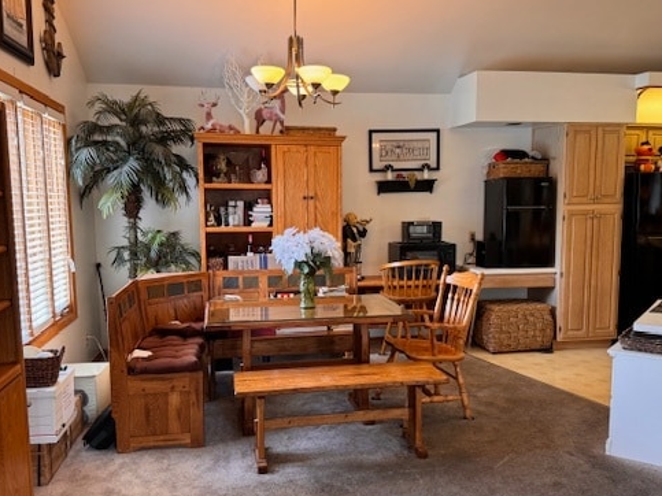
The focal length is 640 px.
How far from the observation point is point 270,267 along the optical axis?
5552mm

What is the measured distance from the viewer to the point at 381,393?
4540mm

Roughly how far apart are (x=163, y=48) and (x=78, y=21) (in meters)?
0.66

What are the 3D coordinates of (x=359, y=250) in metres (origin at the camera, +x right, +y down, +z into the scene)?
(0.28, 0.02, 6.05)

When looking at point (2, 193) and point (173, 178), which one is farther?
point (173, 178)

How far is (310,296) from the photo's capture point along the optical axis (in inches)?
156

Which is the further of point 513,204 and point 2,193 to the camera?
point 513,204

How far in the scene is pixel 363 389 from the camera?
3566mm

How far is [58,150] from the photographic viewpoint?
15.4 ft

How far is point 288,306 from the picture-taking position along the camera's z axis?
410 cm

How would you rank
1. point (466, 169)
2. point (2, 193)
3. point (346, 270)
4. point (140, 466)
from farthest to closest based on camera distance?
point (466, 169), point (346, 270), point (140, 466), point (2, 193)

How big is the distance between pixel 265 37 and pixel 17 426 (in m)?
3.72

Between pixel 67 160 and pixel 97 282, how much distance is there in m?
1.25

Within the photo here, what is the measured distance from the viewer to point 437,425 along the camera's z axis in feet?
12.7

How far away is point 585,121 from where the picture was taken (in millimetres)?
5744

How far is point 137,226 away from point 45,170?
4.07ft

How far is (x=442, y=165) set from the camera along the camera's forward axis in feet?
20.7

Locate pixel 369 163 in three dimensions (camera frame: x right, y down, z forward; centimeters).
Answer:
(37, -81, 618)

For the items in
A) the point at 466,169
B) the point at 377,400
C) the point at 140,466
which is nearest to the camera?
the point at 140,466

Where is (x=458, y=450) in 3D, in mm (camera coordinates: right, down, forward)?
(711, 1128, 3489)

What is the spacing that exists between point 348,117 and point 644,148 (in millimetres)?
2805

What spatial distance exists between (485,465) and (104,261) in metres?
3.86

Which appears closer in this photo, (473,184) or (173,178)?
(173,178)
